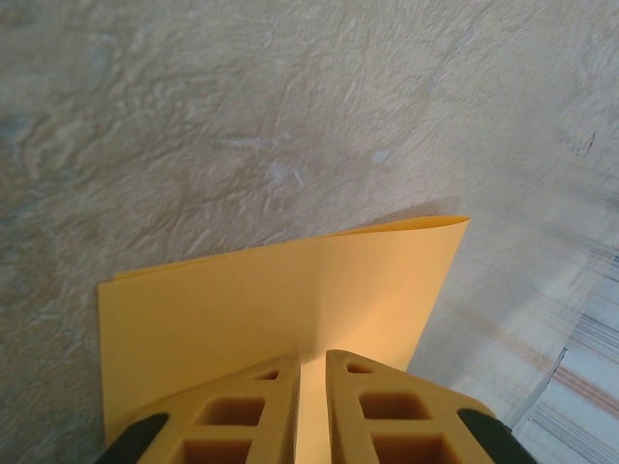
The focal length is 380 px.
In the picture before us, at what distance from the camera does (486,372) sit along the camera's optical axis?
255 millimetres

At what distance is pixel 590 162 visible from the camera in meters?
0.199

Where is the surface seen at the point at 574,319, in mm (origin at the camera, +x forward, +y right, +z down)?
(494, 356, 119)

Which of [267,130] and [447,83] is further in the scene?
[447,83]

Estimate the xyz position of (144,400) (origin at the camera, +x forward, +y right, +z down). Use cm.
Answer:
(6.6, -2.9, 3.0)

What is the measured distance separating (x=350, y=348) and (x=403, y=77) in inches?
2.86

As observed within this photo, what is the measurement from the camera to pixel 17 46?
1.43 inches

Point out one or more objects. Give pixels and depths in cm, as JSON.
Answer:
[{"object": "table", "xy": [193, 116], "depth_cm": 5.1}]

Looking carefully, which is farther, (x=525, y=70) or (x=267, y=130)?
(x=525, y=70)

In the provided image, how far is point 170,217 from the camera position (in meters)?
0.055

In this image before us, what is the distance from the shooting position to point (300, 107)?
6.1 cm

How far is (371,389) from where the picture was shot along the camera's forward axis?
0.071m

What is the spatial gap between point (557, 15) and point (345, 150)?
8.5 cm

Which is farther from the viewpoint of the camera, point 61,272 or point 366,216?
point 366,216

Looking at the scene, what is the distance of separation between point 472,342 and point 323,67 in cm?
18.2

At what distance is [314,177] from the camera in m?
0.070

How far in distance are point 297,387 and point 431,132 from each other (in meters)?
0.066

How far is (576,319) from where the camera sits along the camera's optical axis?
51.3cm
